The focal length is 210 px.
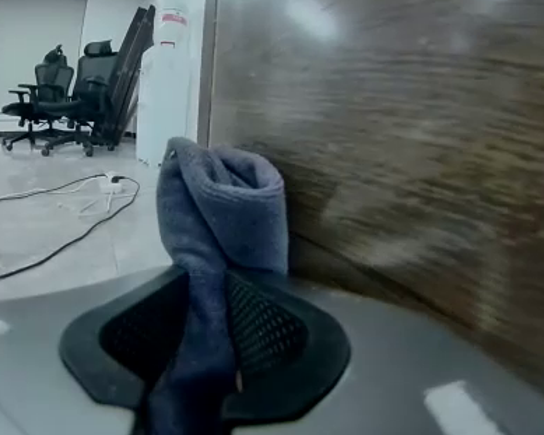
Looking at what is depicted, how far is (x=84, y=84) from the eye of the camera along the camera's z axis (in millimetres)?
1111

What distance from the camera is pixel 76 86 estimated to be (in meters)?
1.12

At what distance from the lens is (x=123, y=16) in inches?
65.47

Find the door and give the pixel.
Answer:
(442,90)

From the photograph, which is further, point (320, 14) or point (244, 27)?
point (244, 27)

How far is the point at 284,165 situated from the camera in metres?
0.09

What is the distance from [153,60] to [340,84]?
145.2cm

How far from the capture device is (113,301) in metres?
0.06

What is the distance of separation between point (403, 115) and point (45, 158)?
5.973 feet

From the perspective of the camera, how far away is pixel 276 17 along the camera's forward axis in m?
0.07

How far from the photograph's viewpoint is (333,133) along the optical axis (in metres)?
0.07

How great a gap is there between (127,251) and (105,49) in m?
2.06

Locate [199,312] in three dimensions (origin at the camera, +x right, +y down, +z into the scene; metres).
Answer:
(-0.035, 0.051, 0.105)

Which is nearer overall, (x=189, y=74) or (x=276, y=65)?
(x=276, y=65)

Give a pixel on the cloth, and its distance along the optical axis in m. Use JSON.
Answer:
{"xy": [221, 218], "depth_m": 0.095}

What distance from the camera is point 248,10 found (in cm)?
7.6

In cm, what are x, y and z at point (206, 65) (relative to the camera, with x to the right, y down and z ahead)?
(-4.0, -10.2, 11.2)

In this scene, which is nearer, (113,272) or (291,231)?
(291,231)

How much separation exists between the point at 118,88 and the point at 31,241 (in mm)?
2009
